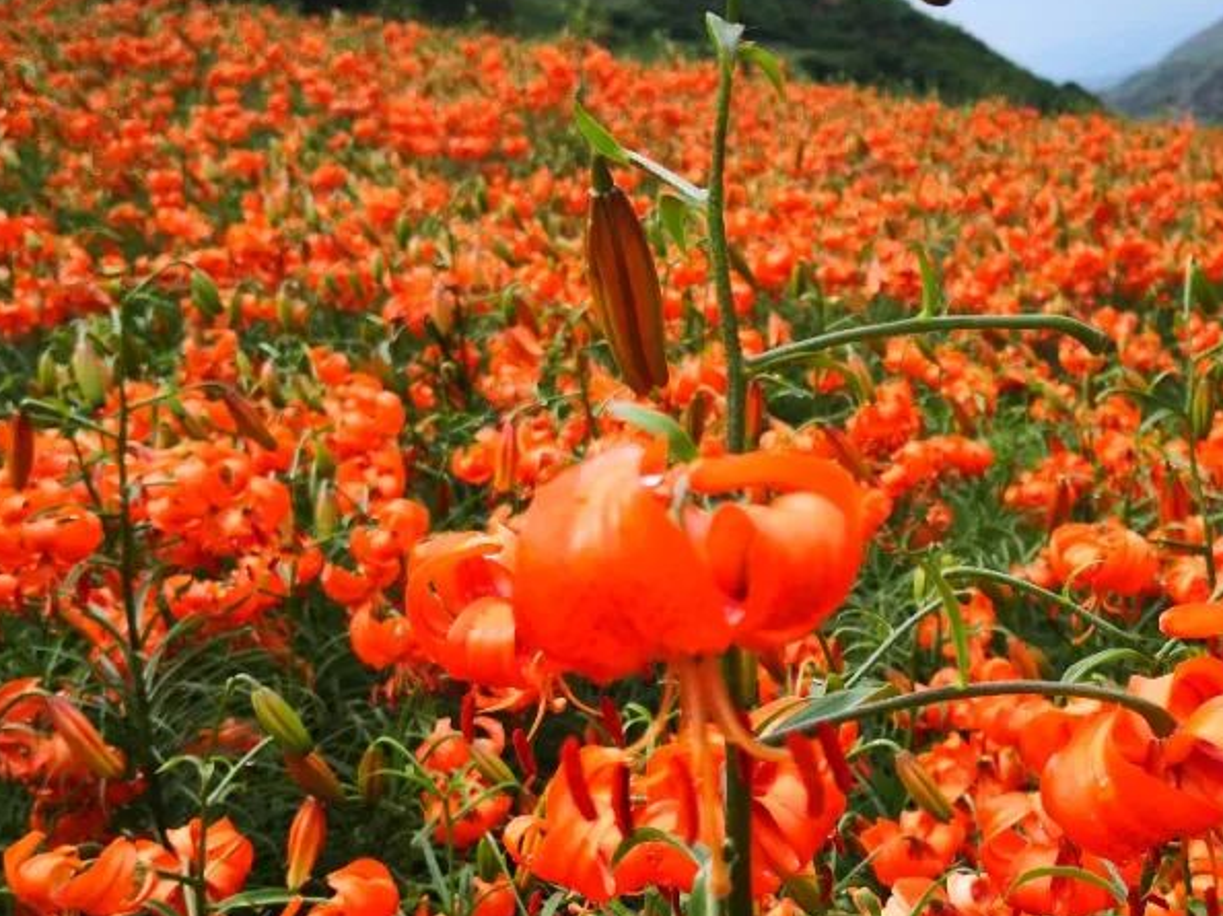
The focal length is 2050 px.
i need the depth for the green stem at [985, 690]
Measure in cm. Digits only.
34.9

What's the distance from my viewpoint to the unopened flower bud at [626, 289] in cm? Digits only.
40.2

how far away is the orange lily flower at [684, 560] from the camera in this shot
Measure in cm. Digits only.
33.9

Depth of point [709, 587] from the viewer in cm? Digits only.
34.1

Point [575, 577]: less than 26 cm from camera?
no

